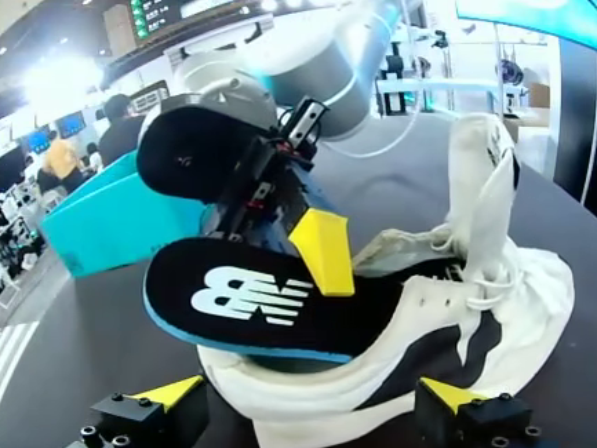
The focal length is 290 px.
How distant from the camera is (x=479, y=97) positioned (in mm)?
3206

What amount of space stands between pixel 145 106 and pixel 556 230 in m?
5.798

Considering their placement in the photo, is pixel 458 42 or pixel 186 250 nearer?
pixel 186 250

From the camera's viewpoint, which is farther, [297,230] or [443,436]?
[297,230]

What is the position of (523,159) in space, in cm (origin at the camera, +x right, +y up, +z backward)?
(148.0, 51.0, -150.4)

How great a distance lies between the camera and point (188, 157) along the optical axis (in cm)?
17.4

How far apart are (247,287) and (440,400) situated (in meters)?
0.087

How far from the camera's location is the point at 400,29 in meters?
2.277

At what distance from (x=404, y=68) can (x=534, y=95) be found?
1.388 metres

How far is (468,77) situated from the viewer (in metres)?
3.457

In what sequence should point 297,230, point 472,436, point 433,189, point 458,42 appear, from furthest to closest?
1. point 458,42
2. point 433,189
3. point 297,230
4. point 472,436

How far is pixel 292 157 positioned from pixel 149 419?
154 millimetres

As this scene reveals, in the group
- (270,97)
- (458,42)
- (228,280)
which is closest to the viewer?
(228,280)

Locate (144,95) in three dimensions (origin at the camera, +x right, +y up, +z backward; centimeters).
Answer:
(-282.5, 247.8, -449.5)

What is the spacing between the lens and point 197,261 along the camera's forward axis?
115 millimetres

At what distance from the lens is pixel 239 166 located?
19.0 centimetres

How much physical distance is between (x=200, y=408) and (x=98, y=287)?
0.429 meters

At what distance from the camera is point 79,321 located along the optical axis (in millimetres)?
329

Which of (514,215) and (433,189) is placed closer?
(514,215)

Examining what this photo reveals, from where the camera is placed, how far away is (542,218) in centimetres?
30.7

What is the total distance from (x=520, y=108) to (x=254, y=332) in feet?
8.106

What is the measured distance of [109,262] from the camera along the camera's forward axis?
433mm

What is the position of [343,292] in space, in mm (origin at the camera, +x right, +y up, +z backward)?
(21, -32, -131)
